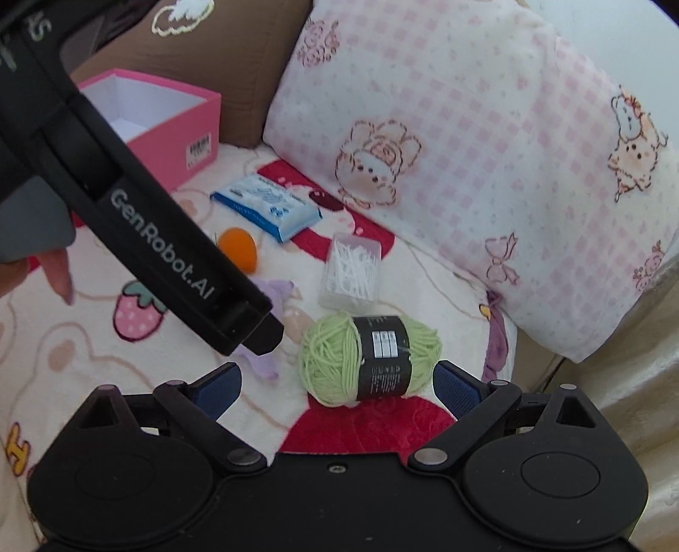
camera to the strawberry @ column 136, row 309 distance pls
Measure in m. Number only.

0.269

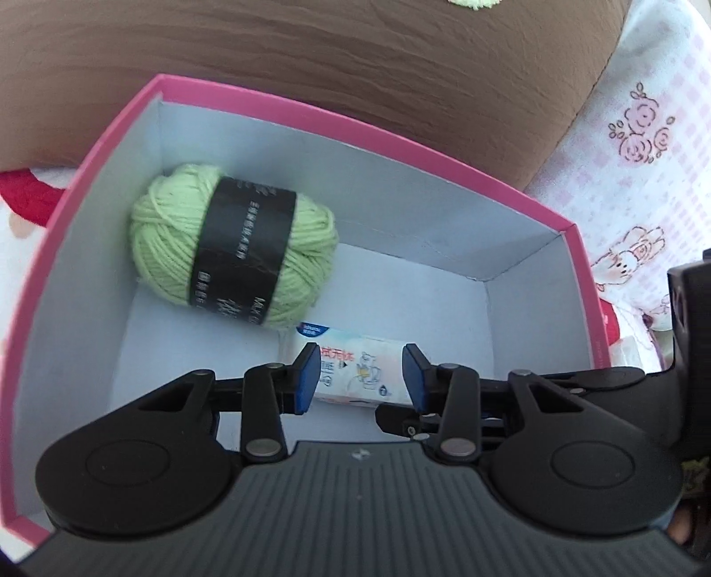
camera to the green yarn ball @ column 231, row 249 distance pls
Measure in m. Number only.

0.144

